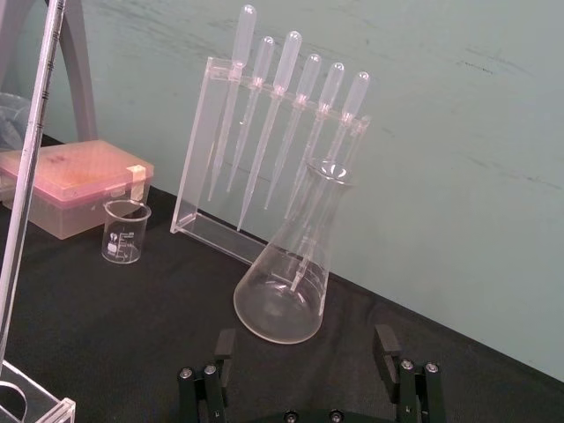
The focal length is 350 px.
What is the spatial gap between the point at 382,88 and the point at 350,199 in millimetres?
202

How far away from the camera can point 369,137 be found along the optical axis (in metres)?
0.611

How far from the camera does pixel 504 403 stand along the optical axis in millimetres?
324

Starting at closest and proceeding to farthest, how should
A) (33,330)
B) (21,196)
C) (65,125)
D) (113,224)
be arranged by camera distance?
(21,196) → (33,330) → (113,224) → (65,125)

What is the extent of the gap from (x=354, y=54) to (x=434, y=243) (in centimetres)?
36.1

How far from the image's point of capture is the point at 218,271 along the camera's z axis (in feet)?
1.168

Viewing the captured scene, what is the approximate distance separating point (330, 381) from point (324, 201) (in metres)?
0.148

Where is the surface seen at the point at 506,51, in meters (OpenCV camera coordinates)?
(0.326, -0.245, 0.507)

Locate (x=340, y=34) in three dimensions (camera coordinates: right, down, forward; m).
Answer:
(0.092, -0.304, 0.574)

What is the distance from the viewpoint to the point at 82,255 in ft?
1.035

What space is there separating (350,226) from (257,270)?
411 millimetres

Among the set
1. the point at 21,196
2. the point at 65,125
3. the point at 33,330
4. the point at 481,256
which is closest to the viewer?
the point at 21,196

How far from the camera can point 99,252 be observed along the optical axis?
32.6 cm

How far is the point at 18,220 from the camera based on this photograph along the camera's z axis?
139mm

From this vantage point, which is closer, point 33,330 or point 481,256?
point 33,330

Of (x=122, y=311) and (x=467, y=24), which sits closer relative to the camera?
(x=122, y=311)

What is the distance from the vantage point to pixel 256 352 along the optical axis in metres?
0.284

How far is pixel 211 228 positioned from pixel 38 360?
0.219m

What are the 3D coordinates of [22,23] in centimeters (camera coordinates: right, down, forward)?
(-22.6, -16.7, 29.6)

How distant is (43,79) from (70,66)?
26.6 centimetres

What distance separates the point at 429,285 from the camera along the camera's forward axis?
2.165ft

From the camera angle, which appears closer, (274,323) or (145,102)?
(274,323)

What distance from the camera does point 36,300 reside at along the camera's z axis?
26.0cm
